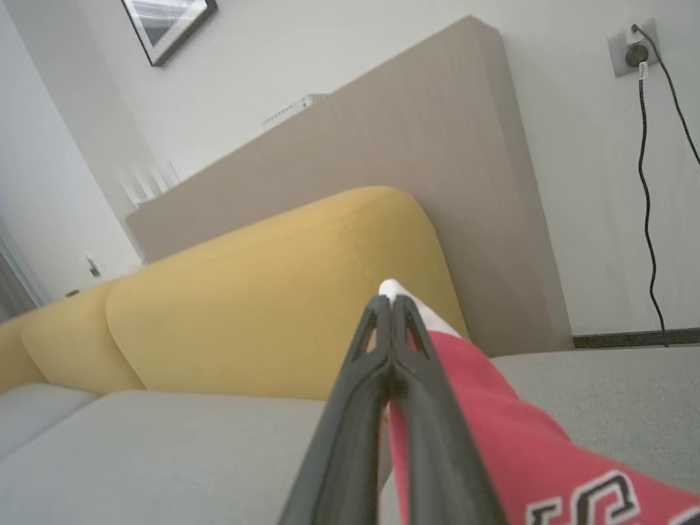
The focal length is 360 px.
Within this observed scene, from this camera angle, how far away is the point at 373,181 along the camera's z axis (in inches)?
33.11

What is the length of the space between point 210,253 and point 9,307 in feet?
8.735

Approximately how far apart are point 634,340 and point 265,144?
1.145 m

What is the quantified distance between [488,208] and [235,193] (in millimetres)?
746

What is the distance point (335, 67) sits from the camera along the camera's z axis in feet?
3.434

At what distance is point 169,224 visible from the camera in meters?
1.377

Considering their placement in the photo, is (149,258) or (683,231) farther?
(149,258)

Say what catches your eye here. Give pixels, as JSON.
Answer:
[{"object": "garment", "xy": [520, 445]}]

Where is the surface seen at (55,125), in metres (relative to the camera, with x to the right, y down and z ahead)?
(-1.132, -0.527, 1.477)

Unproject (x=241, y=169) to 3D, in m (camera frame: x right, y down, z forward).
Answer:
(-0.303, -0.262, 1.060)

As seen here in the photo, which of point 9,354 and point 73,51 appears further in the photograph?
point 9,354

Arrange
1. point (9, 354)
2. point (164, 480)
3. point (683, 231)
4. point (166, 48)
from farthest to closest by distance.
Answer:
point (9, 354) → point (166, 48) → point (683, 231) → point (164, 480)

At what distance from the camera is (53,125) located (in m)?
1.483

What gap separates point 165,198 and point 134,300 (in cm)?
40.6

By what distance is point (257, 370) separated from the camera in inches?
32.31

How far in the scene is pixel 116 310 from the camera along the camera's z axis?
3.878 feet

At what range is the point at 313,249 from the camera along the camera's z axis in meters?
0.616

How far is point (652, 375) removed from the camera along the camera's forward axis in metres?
0.369
